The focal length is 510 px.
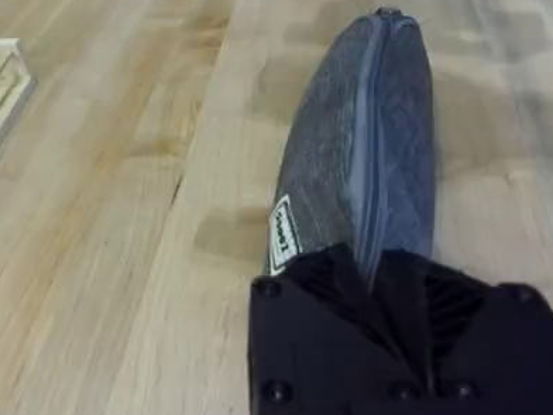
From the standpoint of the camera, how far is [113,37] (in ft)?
1.590

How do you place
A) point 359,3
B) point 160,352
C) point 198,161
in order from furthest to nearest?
point 359,3, point 198,161, point 160,352

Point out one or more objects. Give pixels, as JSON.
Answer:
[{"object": "fabric", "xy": [401, 157]}]

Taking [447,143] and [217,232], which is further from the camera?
[447,143]

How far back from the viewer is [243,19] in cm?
49.4

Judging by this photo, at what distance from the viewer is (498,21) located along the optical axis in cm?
46.5

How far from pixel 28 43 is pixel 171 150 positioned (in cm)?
23.5

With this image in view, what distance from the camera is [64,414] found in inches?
9.30

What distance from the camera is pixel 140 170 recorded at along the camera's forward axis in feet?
1.157

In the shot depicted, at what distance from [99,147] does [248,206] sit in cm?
13.0

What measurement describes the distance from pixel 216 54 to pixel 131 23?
11.2 centimetres

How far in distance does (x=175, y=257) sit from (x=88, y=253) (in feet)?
0.180

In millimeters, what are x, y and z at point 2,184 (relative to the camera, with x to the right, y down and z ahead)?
(-193, -17, 349)

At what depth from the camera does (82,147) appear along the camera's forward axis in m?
0.373

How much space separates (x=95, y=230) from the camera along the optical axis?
1.036 feet

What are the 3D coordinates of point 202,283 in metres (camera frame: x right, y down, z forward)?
(-0.042, 0.043, 0.286)

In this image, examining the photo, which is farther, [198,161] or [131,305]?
[198,161]

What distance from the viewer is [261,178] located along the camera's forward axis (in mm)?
342
